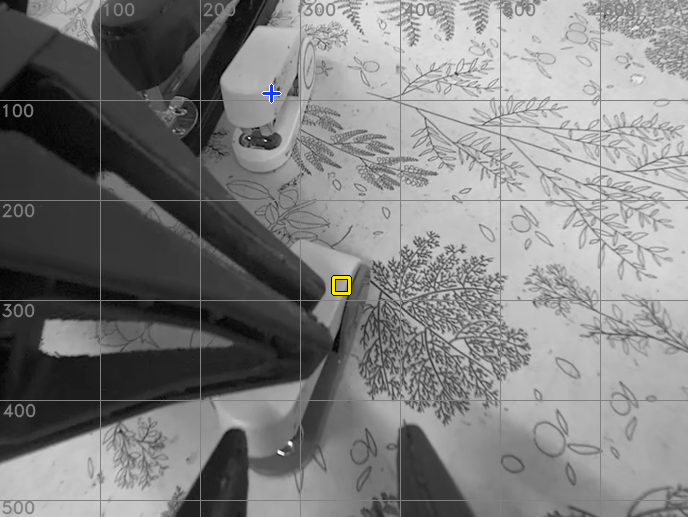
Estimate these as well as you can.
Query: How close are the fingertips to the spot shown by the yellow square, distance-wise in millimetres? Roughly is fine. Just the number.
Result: 52
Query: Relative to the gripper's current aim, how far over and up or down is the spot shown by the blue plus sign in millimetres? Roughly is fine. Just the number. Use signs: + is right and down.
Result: -18, -39
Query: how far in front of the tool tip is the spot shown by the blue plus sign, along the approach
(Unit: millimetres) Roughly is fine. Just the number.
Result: 116
